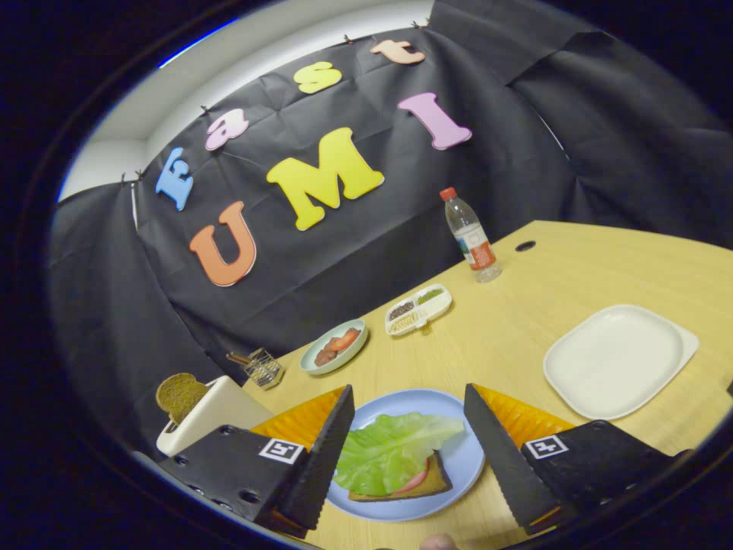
I want the one farther from the camera, point (389, 234) or the bottle at (470, 233).
Point (389, 234) is further away.
What's the camera depth reading for point (276, 233)?
Approximately 86.2 cm.
Compute the depth of point (375, 441) in camera coordinates.
Somewhere near 19.8 cm.
How far away from the viewer does point (367, 181) sit?
Estimated at 80.4 cm.
Give the depth of point (258, 167) relative to the camera.
81.3 cm, roughly.
Give an estimate of the distance between the bottle at (470, 233) and point (375, 441).
Straight line: 43.9 cm.
